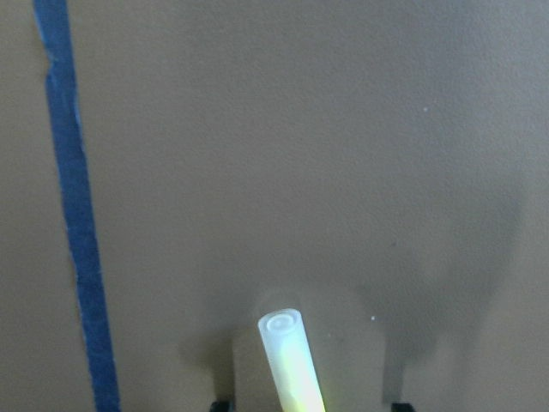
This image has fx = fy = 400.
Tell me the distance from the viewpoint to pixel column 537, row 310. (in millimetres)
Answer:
The depth of pixel column 537, row 310 is 151 mm.
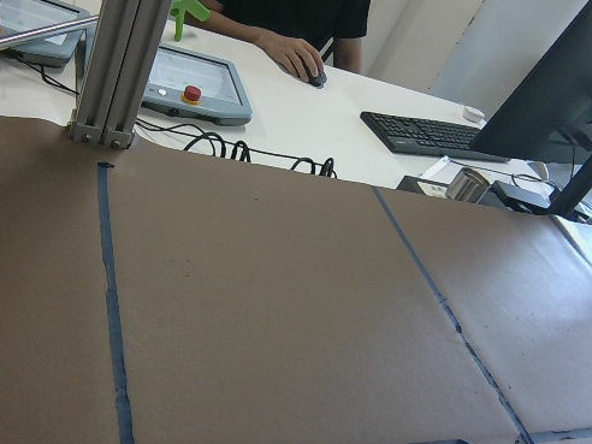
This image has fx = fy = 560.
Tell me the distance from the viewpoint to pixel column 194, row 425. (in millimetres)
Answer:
The depth of pixel column 194, row 425 is 421 mm.
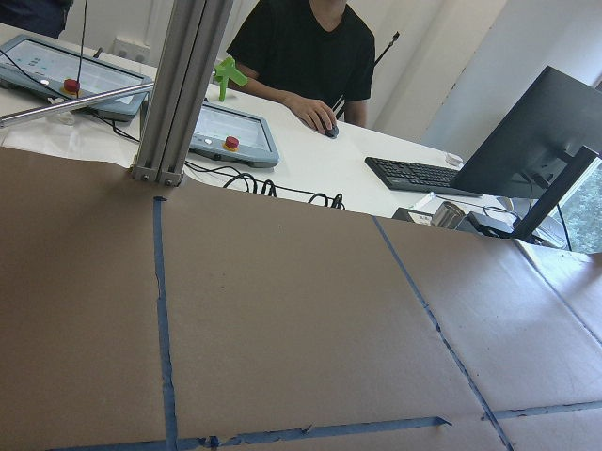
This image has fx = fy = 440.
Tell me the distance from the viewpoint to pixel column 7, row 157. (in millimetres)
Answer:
The depth of pixel column 7, row 157 is 548 mm.
